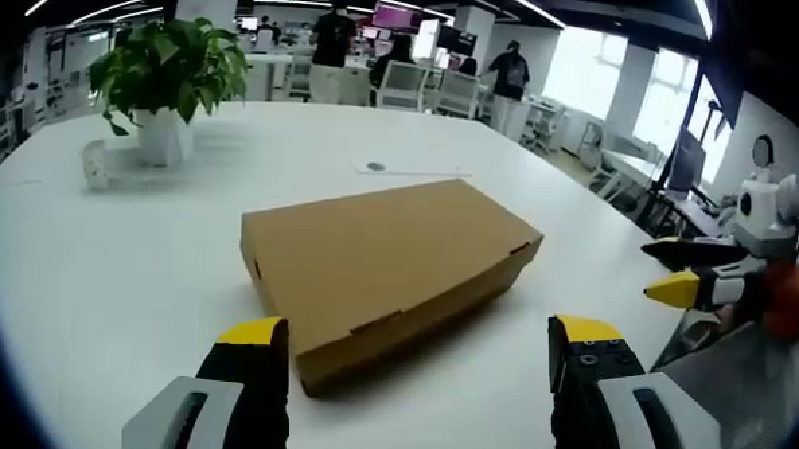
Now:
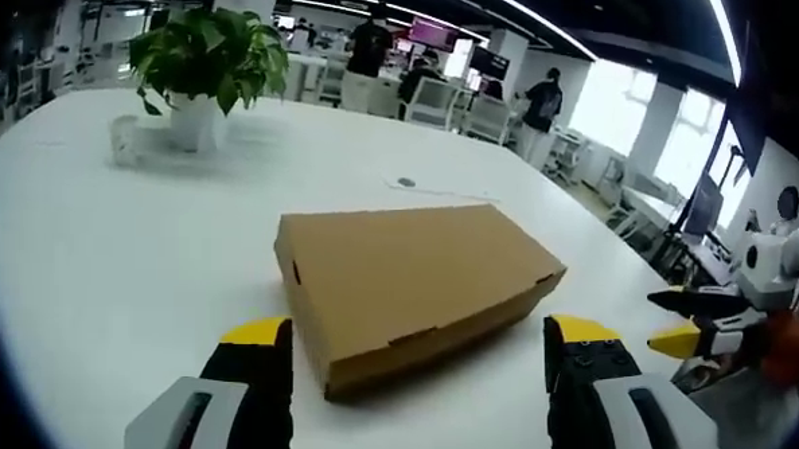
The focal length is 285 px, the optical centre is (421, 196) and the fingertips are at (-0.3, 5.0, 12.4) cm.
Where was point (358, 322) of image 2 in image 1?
[320, 312]
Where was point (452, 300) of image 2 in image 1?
[419, 280]
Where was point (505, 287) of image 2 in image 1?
[476, 261]
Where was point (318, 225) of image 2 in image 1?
[281, 218]
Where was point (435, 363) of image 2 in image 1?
[410, 349]
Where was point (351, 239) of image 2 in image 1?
[312, 229]
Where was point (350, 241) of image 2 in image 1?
[310, 230]
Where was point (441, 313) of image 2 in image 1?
[408, 296]
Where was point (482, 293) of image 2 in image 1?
[451, 271]
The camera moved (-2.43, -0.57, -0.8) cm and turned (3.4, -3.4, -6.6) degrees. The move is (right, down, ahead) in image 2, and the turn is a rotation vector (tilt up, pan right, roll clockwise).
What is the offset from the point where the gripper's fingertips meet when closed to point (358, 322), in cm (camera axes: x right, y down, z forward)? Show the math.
Same point in image 1: (320, 312)
Lens distortion: too large to triangulate
Depth: about 17.6 cm
Right of the camera: about -4.2 cm
Down from the camera: about 8.5 cm
Offset = (right, down, depth) - fingertips = (-4.2, 8.5, 17.6) - (-0.3, 5.0, 12.4) = (-3.9, 3.5, 5.2) cm
Would closing now pinch that exact spot? no
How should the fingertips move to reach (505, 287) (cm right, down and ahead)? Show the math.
Same point in image 1: (476, 261)
Lens distortion: too large to triangulate
Depth: about 25.7 cm
Right of the camera: about 8.1 cm
Down from the camera: about 8.7 cm
Offset = (right, down, depth) - fingertips = (8.1, 8.7, 25.7) - (-0.3, 5.0, 12.4) = (8.4, 3.7, 13.3) cm
Would closing now pinch that exact spot? no
